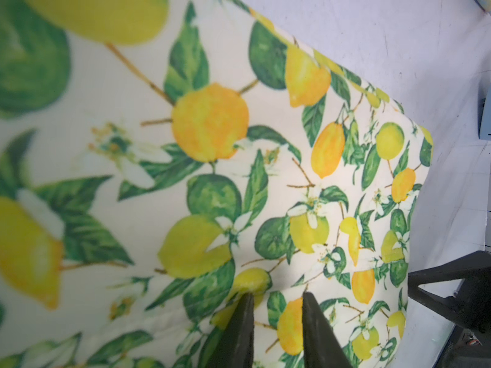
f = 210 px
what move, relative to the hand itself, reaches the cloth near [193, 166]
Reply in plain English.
It's 1.0 inches to the left, 2.5 inches up and 0.0 inches forward.
